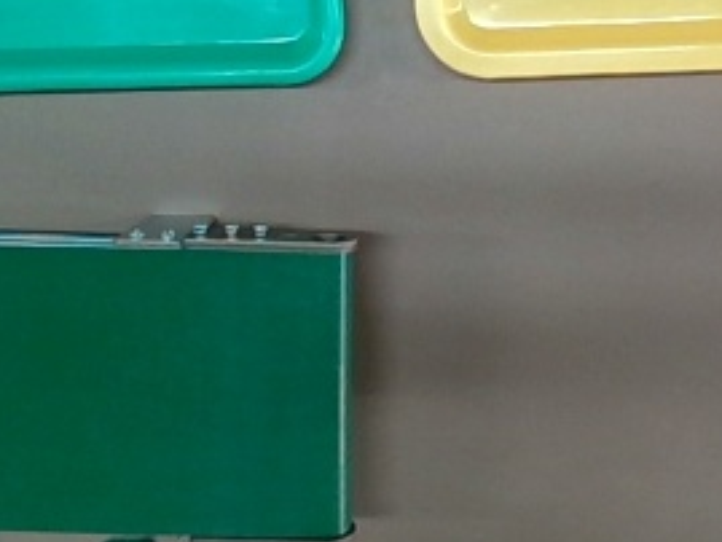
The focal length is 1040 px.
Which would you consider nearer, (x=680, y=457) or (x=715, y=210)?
(x=715, y=210)

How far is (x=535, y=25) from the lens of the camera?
53.8cm

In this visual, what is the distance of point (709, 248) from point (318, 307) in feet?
0.70

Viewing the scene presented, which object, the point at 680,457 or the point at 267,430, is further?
the point at 680,457

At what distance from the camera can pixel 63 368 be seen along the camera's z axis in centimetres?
54.4

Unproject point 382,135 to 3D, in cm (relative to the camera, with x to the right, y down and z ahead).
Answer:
(1.3, -7.3, 56.2)

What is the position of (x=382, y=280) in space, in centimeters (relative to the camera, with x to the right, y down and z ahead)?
(1.3, 0.5, 58.2)

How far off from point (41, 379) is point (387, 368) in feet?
0.58

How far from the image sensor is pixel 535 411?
588 mm

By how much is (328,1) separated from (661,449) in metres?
0.31

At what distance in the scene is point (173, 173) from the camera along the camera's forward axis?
0.58 m

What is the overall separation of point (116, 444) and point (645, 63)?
327mm

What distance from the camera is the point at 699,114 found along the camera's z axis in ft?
1.75

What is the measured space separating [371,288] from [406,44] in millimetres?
135

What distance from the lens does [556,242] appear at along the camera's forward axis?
1.846 ft

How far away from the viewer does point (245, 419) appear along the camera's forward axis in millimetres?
541

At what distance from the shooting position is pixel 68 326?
538 millimetres

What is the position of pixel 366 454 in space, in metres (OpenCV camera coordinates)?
(0.005, 0.104, 0.608)

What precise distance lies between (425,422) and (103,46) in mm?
268

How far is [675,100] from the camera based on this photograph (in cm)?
53.4

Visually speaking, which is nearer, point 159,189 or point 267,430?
point 267,430
